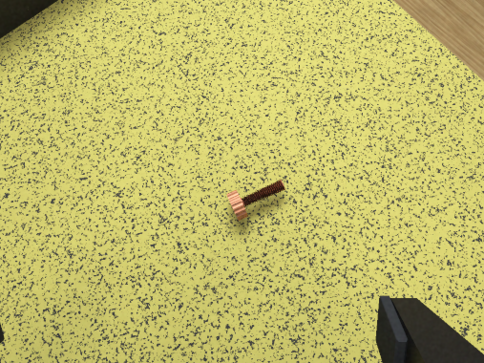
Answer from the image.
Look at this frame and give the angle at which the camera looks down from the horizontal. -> 68°.
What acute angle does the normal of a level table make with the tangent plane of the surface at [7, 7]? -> 0°.
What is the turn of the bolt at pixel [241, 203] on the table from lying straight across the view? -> 23°.
